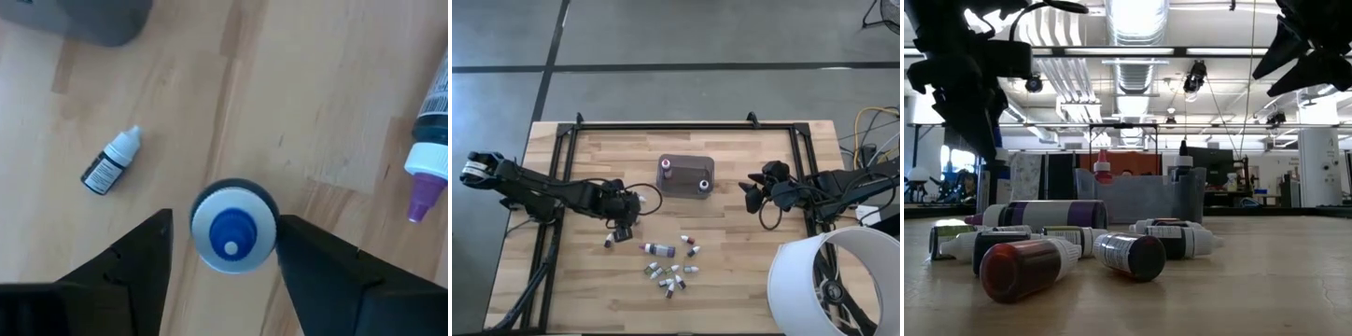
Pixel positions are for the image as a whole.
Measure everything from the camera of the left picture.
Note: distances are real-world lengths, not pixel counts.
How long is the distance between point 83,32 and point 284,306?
217 millimetres

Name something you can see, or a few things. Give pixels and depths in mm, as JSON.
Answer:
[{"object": "blue-capped bottle", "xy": [230, 227], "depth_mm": 98}]

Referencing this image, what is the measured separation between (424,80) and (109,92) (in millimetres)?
196

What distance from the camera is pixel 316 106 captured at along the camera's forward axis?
191 millimetres

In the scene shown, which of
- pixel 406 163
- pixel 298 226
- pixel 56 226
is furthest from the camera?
pixel 56 226

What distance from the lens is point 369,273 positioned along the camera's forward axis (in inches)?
2.62

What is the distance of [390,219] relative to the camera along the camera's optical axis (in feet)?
0.608

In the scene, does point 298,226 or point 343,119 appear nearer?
point 298,226

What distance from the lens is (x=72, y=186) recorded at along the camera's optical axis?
195 millimetres

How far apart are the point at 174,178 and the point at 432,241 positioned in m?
0.156

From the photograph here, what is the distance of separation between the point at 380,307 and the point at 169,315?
0.524 feet

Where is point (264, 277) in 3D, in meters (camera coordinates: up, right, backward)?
(-0.067, 0.024, -0.186)

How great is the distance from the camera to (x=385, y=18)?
0.192m

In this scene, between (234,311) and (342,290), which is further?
(234,311)

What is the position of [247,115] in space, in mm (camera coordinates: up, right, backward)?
(33, 14, -193)

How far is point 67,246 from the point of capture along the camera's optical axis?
0.193 meters

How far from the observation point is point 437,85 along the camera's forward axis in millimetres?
170

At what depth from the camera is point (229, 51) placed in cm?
19.6
